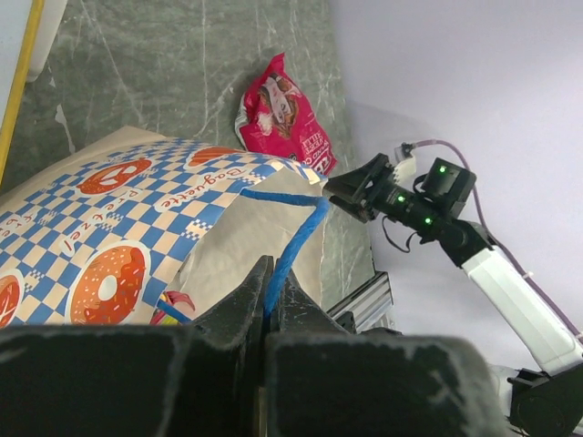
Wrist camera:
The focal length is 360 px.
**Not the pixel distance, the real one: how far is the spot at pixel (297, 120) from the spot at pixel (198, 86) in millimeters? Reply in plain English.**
The spot at pixel (297, 120) and the spot at pixel (198, 86) are 177 millimetres apart.

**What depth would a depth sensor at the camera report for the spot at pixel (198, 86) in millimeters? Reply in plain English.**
The spot at pixel (198, 86) is at a depth of 532 millimetres.

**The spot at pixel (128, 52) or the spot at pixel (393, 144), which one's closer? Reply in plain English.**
When the spot at pixel (393, 144) and the spot at pixel (128, 52) are compared by distance to the camera, the closer is the spot at pixel (128, 52).

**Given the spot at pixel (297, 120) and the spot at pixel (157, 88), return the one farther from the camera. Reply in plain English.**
Between the spot at pixel (297, 120) and the spot at pixel (157, 88), the one lying at greater depth is the spot at pixel (297, 120).

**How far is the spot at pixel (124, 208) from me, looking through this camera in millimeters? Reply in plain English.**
In camera coordinates, the spot at pixel (124, 208) has a depth of 207 millimetres.

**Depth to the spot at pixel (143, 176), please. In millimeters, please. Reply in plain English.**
The camera depth at the spot at pixel (143, 176) is 235 millimetres.

